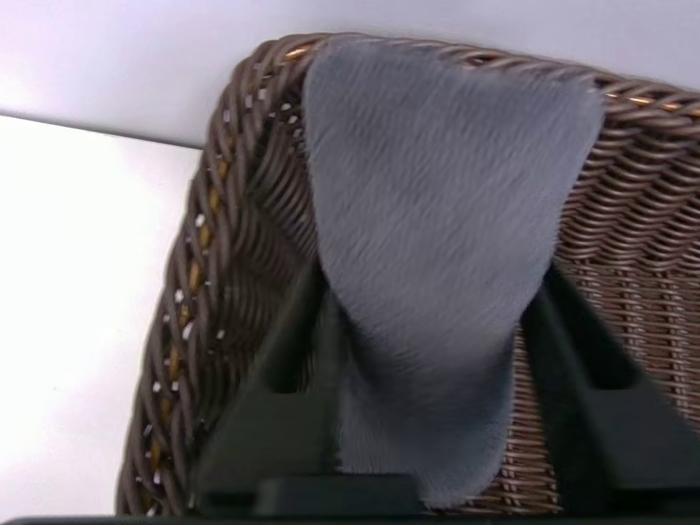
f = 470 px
Q1. Which one is farther, camera-wise: point <283, 270> or point <1, 281>?
A1. point <1, 281>

Q2. Which is more close to camera, point <168, 334> or point <669, 351>?
A2. point <168, 334>

Q3. how far away is point <34, 409> from the camera in this shot
Answer in inches. Just the number.
A3. 9

Q4. Camera-to-point <74, 396> range in inches? Just the number.
A4. 9

Q5. How far from the camera would you say point <157, 76> is in inches? Just the number.
A5. 9

Q6. Now find how far point <157, 76> is from point <74, 396>. Answer in inches. Just the number.
A6. 6

